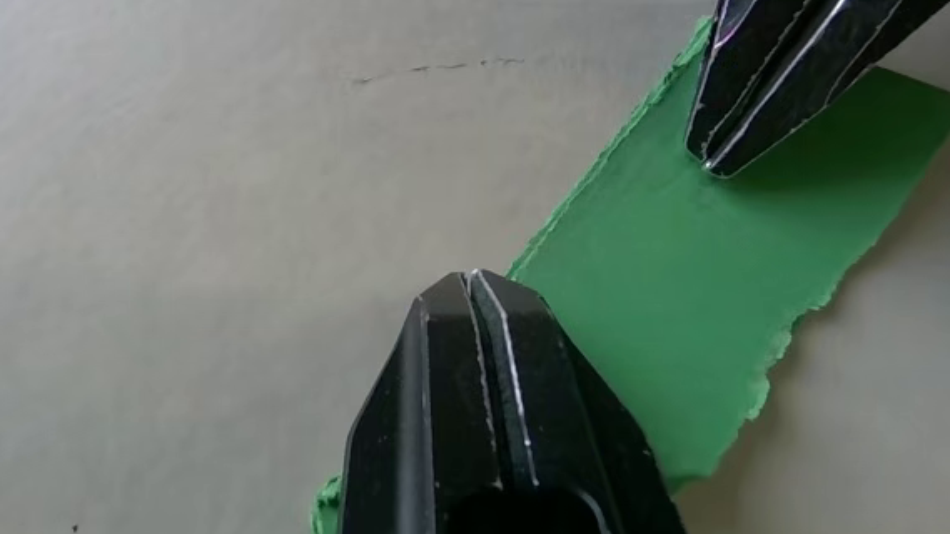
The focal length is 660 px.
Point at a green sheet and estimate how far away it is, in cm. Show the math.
Position in the image: (678, 272)
Edge pixels: (615, 138), (826, 302)
Size in the image = √((826 - 615)² + (302 - 138)²) = 267 px
Actual size ≈ 4.3 cm
Distance from the camera = focal length × actual size / size in the image = 660 × 4.3 / 267 = 10.6 cm
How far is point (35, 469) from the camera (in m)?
0.098
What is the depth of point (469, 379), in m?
0.068
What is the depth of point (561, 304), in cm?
10.4
